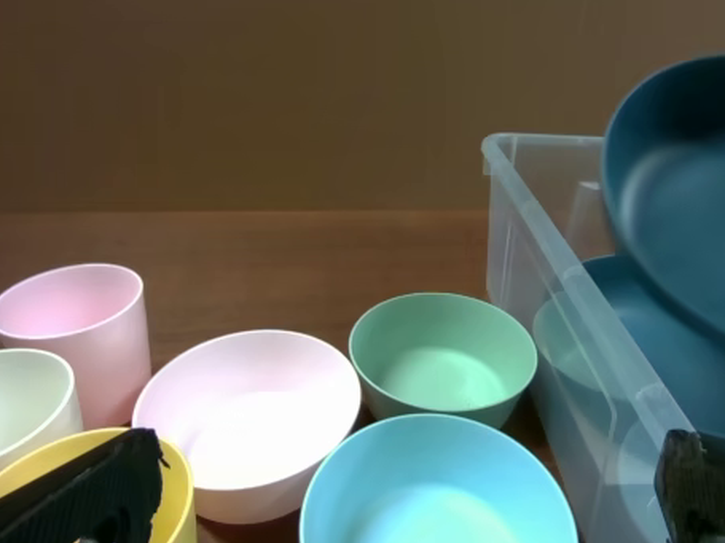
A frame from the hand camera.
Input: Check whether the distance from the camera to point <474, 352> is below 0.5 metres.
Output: Yes
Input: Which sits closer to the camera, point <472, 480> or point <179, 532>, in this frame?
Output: Point <179, 532>
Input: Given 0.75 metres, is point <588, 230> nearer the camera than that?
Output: Yes
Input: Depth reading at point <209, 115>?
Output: About 0.562 metres
